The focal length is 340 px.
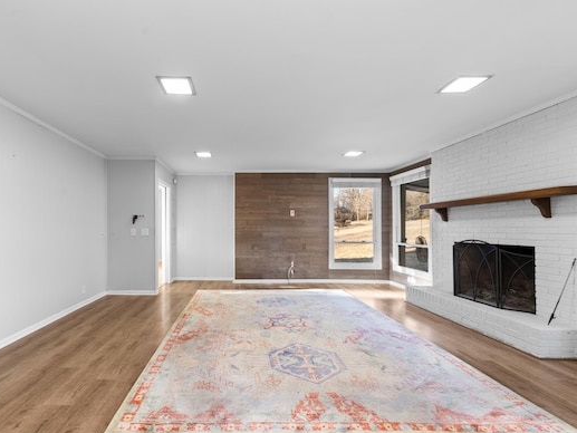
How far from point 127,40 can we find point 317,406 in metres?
2.83

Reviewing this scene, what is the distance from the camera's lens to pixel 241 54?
98.5 inches

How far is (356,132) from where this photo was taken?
15.5 feet

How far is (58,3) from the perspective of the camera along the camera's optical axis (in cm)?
189

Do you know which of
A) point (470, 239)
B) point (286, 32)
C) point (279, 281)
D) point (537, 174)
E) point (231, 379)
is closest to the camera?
point (286, 32)

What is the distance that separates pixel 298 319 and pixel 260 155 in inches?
118

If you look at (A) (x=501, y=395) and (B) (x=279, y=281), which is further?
(B) (x=279, y=281)

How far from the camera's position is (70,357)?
10.4 feet

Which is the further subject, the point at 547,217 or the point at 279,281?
the point at 279,281

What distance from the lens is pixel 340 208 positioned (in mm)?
7884

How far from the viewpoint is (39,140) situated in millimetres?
4093

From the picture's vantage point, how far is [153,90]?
3.17 m

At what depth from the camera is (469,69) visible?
286 cm

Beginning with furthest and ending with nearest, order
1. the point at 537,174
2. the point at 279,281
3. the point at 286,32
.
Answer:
the point at 279,281 > the point at 537,174 > the point at 286,32

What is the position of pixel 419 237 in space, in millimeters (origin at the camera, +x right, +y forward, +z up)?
(2545, 6827, -398)

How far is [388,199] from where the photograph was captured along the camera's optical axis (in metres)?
7.87

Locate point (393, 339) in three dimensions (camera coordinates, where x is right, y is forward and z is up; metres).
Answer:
(1.13, 3.80, -1.34)

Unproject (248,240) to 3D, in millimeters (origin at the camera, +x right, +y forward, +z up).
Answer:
(-917, 7692, -536)

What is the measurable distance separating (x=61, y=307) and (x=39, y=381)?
7.36 feet

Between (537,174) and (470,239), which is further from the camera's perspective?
(470,239)

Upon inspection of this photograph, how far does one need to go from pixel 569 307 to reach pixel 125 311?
535cm

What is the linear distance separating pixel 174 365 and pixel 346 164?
525 centimetres

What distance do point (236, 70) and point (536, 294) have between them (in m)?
3.93
